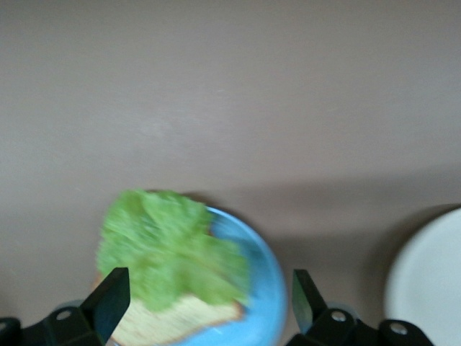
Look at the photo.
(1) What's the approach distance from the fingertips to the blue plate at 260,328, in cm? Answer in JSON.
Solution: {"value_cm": 12}
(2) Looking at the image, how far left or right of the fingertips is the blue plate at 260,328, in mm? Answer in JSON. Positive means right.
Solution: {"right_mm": 42}
